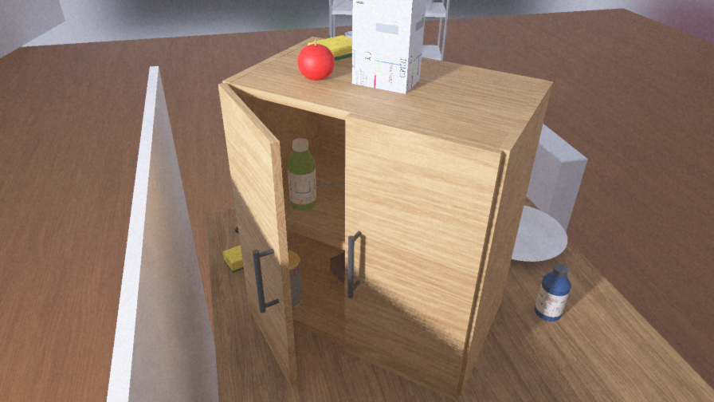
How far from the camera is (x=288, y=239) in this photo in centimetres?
125.4

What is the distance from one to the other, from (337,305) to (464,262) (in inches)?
17.67

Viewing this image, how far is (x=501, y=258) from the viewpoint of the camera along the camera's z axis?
3.275ft

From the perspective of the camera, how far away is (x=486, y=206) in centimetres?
77.0

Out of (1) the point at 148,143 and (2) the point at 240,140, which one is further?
(1) the point at 148,143

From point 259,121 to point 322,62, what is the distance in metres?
0.175

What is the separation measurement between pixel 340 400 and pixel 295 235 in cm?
41.3

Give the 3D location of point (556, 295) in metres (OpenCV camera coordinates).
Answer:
(0.435, 0.206, 1.153)

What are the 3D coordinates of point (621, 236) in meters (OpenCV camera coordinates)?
(1.337, 0.179, 2.671)

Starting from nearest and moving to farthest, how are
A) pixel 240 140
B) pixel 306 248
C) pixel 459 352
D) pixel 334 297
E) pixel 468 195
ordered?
pixel 468 195 → pixel 240 140 → pixel 459 352 → pixel 334 297 → pixel 306 248

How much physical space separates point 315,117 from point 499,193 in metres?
0.565

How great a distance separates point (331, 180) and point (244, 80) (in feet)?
1.040

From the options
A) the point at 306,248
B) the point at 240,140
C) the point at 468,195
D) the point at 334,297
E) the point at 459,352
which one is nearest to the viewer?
the point at 468,195

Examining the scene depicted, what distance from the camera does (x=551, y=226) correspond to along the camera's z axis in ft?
4.819

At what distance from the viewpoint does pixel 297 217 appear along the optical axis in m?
1.038

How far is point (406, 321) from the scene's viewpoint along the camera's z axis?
3.202ft

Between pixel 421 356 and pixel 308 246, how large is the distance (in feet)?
1.540

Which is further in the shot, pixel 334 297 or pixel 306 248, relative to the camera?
pixel 306 248

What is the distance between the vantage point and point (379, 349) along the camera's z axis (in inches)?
41.51

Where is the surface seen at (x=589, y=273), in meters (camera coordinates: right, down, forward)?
(0.585, 0.184, 1.332)

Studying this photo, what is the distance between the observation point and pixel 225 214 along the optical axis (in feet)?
4.973

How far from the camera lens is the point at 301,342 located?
113.6 cm

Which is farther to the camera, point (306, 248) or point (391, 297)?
point (306, 248)
